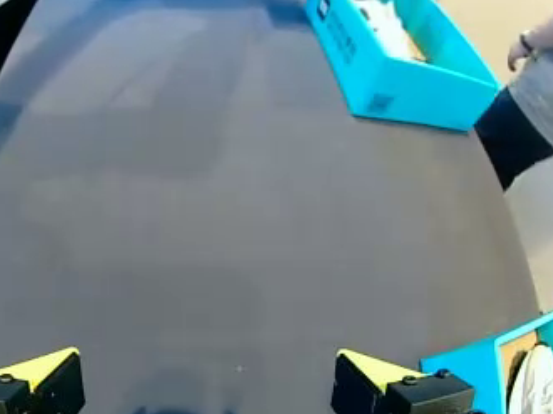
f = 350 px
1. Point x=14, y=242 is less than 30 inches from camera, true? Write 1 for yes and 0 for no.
1
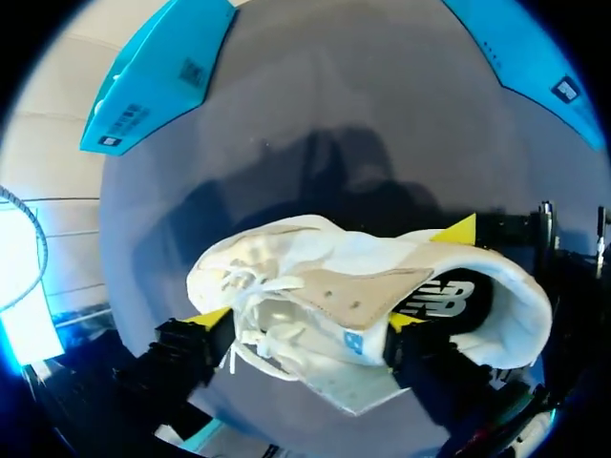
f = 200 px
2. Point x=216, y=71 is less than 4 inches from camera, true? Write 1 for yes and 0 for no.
0
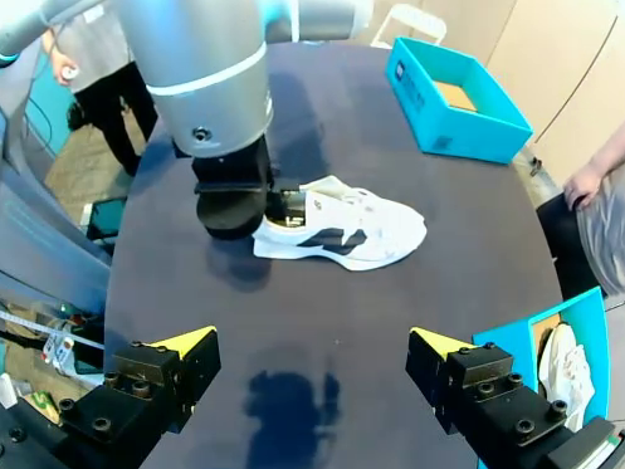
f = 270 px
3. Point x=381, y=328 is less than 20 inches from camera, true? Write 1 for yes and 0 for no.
1
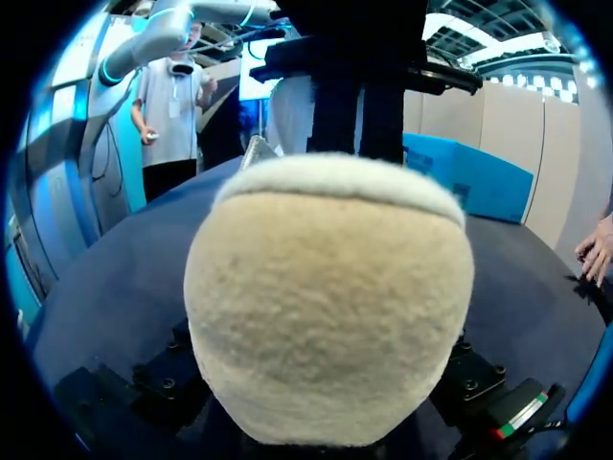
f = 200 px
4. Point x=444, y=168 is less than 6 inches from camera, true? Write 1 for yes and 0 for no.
0
